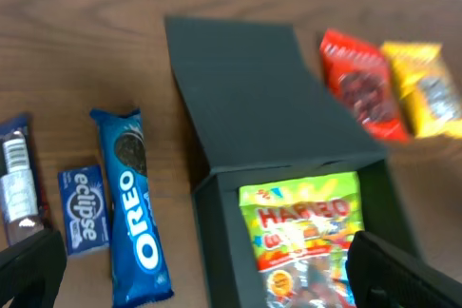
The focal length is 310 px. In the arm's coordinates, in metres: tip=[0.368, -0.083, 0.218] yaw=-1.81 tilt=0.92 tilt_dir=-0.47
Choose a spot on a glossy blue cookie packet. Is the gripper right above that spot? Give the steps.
Glossy blue cookie packet: pixel (141, 276)
Where the gripper would land: (139, 265)
Gap right in the picture ≈ 0.003 m
Gap up in the picture ≈ -0.009 m
Picture right, in the arm's axes = (cos(yaw), sin(yaw)) = (cos(-1.81), sin(-1.81)) = (-0.237, -0.972)
Picture up, in the arm's axes = (-sin(yaw), cos(yaw)) = (0.972, -0.237)
Move = gap right × picture right + gap up × picture up = 0.003 × (-0.237, -0.972) + (-0.009) × (0.972, -0.237) = (-0.009, -0.001) m
Goal = tip + move = (0.368, -0.083) + (-0.009, -0.001) = (0.359, -0.084) m
Length of the move = √((-0.009)² + (-0.001)²) = 0.009 m
Lined up (within 0.02 m)? 0.009 < 0.02, so yes
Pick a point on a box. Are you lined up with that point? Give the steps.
Box: pixel (279, 133)
Where the gripper would land: (139, 265)
Gap right in the picture ≈ 0.126 m
Gap up in the picture ≈ 0.124 m
Picture right, in the arm's axes = (cos(yaw), sin(yaw)) = (cos(-1.81), sin(-1.81)) = (-0.237, -0.972)
Picture up, in the arm's axes = (-sin(yaw), cos(yaw)) = (0.972, -0.237)
Move = gap right × picture right + gap up × picture up = 0.126 × (-0.237, -0.972) + 0.124 × (0.972, -0.237) = (0.091, -0.152) m
Goal = tip + move = (0.368, -0.083) + (0.091, -0.152) = (0.459, -0.235) m
Length of the move = √(0.091² + (-0.152)²) = 0.177 m
Lined up (within 0.02 m)? 0.177 ≥ 0.02, so no
